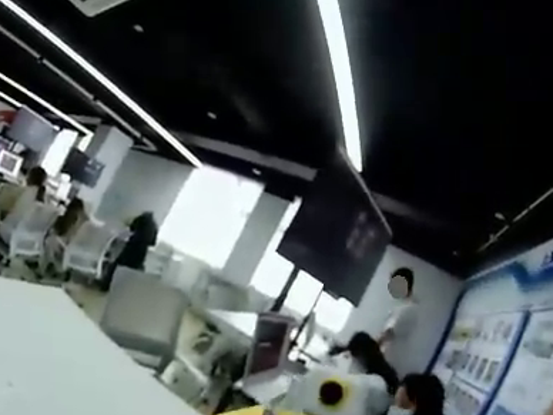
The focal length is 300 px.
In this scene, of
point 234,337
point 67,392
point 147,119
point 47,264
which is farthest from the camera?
point 147,119

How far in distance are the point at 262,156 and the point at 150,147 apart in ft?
9.10

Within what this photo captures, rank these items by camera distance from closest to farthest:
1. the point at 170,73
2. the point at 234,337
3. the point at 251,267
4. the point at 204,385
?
the point at 204,385, the point at 234,337, the point at 170,73, the point at 251,267

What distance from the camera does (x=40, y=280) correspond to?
2.15m

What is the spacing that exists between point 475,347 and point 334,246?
8.182 feet

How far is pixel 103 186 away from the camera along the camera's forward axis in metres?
5.30

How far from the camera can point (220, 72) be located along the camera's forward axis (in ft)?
9.39

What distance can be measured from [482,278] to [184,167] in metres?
5.24

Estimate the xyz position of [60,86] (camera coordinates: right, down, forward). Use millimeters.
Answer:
(-3995, -2556, 4334)

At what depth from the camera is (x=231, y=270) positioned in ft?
15.32

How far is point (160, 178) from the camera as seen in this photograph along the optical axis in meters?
5.57

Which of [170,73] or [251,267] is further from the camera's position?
[251,267]

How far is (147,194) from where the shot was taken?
5.47 metres

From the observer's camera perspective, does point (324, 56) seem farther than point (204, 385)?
Yes

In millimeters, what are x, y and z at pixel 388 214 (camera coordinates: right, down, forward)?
(1345, 51, 3477)

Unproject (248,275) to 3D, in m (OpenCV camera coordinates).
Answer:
(-0.431, 1.056, 4.581)

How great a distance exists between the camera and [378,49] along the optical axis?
1.73 meters

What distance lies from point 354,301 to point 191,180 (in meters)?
4.81

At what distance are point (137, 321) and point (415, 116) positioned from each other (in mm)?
2366

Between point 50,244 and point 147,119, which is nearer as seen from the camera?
point 50,244

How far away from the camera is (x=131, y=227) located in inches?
136.43

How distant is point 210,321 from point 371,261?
4.717 feet

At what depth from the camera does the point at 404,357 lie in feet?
11.25
